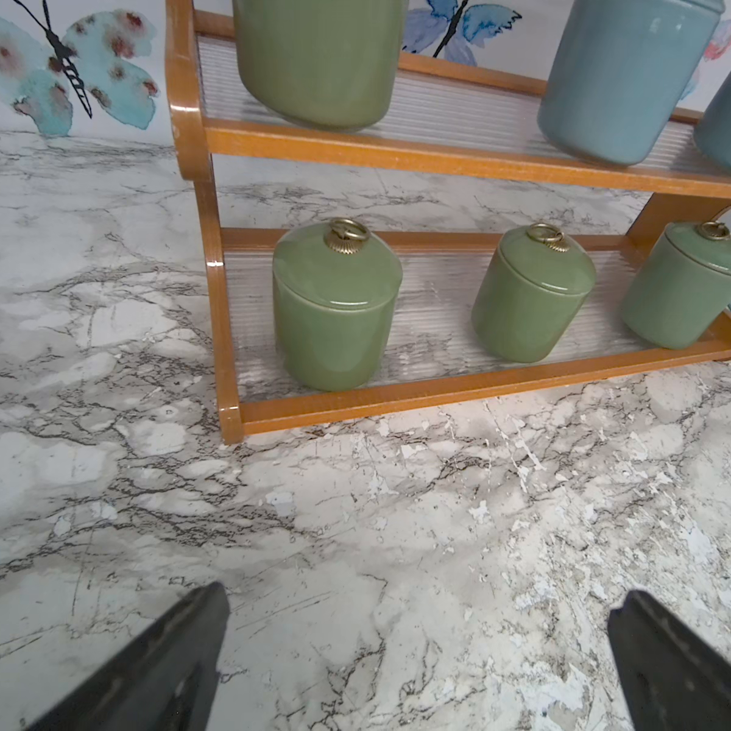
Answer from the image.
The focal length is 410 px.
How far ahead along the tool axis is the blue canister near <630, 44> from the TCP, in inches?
7.4 in
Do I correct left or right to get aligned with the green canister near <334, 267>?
Left
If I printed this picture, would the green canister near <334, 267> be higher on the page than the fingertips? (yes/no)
Yes
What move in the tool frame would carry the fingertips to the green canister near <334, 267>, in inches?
Left 1.7 in, up 1.4 in and forward 6.1 in
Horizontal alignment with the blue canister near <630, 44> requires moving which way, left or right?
Right
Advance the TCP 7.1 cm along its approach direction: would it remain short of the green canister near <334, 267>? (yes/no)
Yes
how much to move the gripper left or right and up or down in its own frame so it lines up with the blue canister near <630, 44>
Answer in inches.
Right 4.2 in and up 5.2 in
